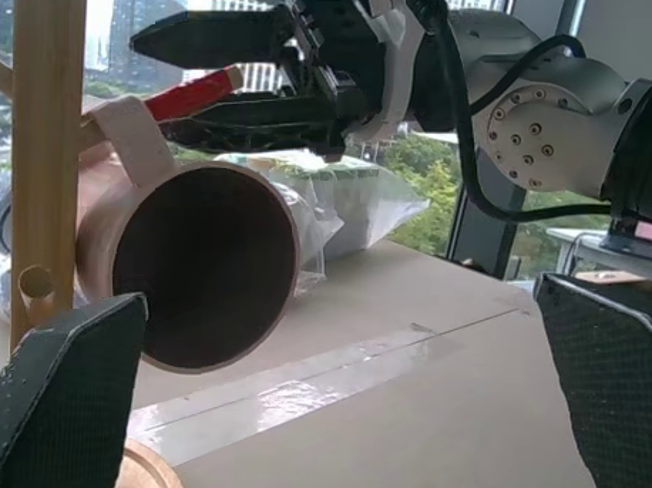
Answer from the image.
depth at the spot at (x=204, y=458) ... 30.9 cm
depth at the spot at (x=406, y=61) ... 24.8 cm
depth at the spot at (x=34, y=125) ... 17.7 cm
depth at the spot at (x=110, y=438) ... 7.9 cm
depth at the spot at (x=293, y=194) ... 59.1 cm
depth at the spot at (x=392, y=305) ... 62.7 cm
